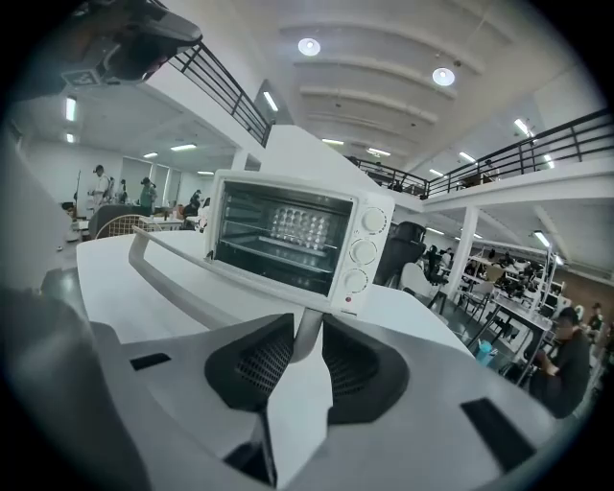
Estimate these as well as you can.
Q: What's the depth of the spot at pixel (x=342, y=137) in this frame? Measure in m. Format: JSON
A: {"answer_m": 6.685}
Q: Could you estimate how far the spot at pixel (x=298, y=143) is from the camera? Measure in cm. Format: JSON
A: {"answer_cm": 353.6}
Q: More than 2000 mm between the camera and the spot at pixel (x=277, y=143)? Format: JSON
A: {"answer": true}
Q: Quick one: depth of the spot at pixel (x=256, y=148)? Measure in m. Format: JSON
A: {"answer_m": 3.386}
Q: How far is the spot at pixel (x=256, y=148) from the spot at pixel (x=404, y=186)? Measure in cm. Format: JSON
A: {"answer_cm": 546.8}
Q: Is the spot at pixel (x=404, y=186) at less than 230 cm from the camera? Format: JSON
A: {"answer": false}
